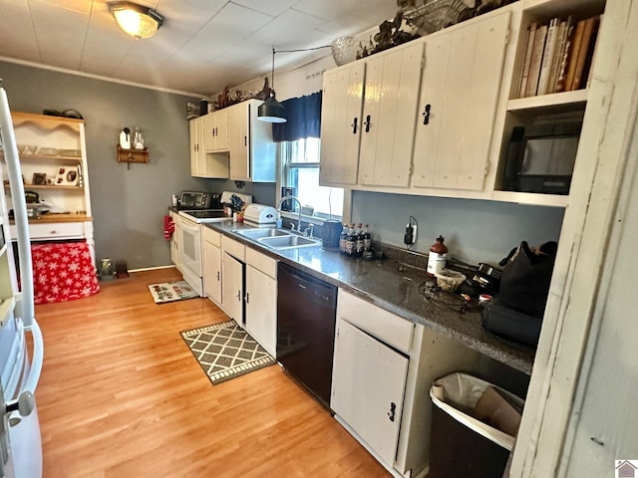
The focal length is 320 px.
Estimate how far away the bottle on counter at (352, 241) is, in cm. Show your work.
Opposite edges: (352, 223), (351, 255)
True size ≈ 21.2 cm
Size in pixels = √((352 - 351)² + (255 - 223)²) = 32 px
Distance = focal length × true size / size in pixels = 320 × 21.2 / 32 = 212.0 cm
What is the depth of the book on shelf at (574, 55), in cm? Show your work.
Opposite edges: (581, 21), (566, 91)
True size ≈ 25.5 cm
Size in pixels = √((581 - 566)² + (91 - 21)²) = 72 px
Distance = focal length × true size / size in pixels = 320 × 25.5 / 72 = 113.3 cm
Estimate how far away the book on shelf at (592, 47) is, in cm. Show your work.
Opposite edges: (599, 15), (585, 88)
True size ≈ 25.5 cm
Size in pixels = √((599 - 585)² + (88 - 15)²) = 74 px
Distance = focal length × true size / size in pixels = 320 × 25.5 / 74 = 110.3 cm
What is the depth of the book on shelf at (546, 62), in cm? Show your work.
Opposite edges: (555, 19), (542, 95)
True size ≈ 28.9 cm
Size in pixels = √((555 - 542)² + (95 - 19)²) = 77 px
Distance = focal length × true size / size in pixels = 320 × 28.9 / 77 = 120.1 cm
